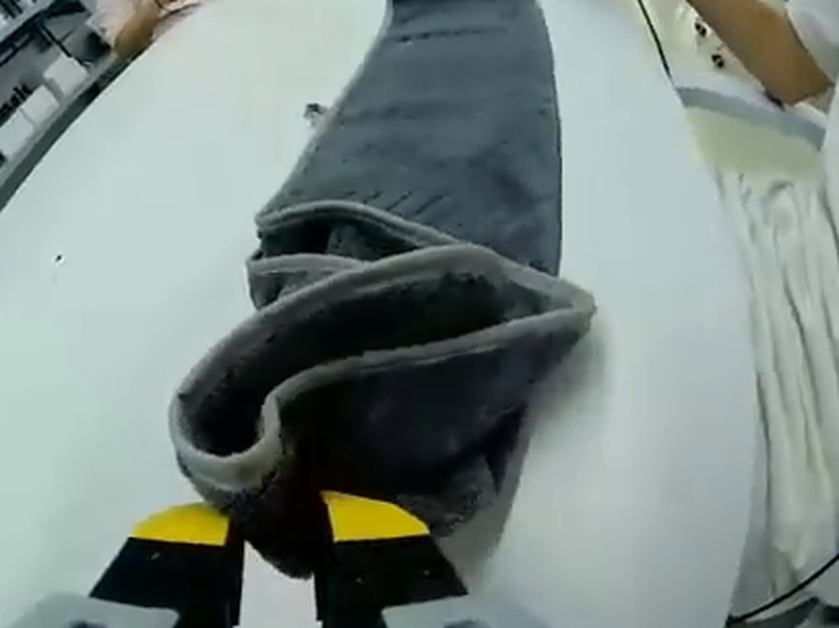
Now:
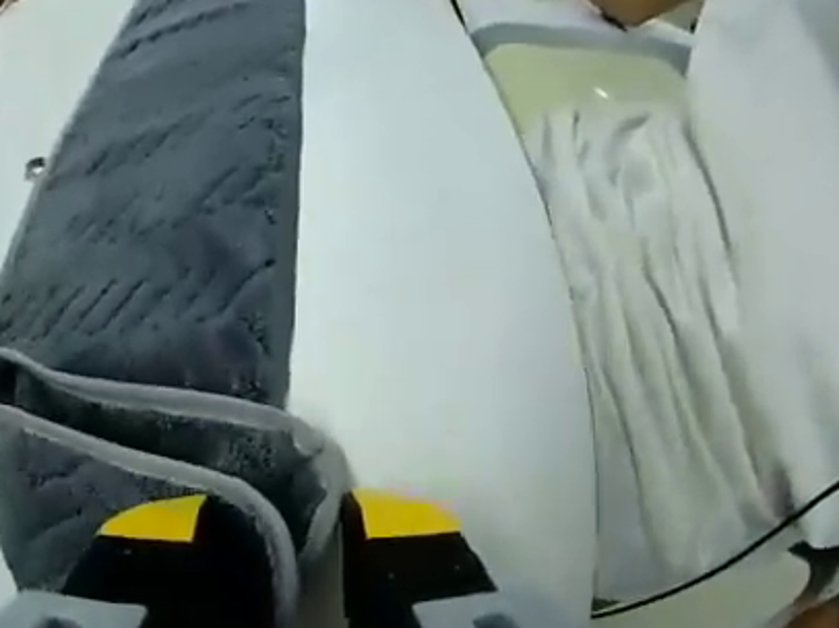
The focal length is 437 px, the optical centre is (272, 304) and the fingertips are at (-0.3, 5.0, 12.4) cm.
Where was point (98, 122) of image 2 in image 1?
[382, 85]
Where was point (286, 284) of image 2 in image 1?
[555, 223]
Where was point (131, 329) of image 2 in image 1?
[433, 224]
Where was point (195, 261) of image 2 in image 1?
[487, 188]
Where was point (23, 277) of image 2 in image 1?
[315, 180]
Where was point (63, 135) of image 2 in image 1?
[348, 88]
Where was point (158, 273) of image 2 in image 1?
[455, 192]
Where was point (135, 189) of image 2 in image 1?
[426, 133]
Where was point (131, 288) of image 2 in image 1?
[430, 198]
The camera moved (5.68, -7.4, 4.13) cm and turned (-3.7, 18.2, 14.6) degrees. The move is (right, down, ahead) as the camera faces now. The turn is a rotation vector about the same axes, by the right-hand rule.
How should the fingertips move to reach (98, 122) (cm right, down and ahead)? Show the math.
In image 1: (382, 85)
Lens distortion: too large to triangulate
Estimated depth ≈ 25.5 cm
Right of the camera ≈ -11.5 cm
Down from the camera ≈ -12.0 cm
From the fingertips = (right, down, depth) - fingertips = (-11.5, -12.0, 25.5) - (-0.3, 5.0, 12.4) = (-11.2, -17.0, 13.1) cm
Between the fingers? no
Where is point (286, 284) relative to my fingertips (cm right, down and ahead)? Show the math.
In image 1: (555, 223)
Lens distortion: too large to triangulate
Estimated depth ≈ 16.4 cm
Right of the camera = (x - centre x) × depth / focal length = (286 - 272) × 16.4 / 437 = 0.5 cm
Down from the camera = (y - centre y) × depth / focal length = (284 - 304) × 16.4 / 437 = -0.8 cm
From the fingertips = (right, down, depth) - fingertips = (0.5, -0.8, 16.4) - (-0.3, 5.0, 12.4) = (0.8, -5.8, 4.0) cm
Between the fingers? no
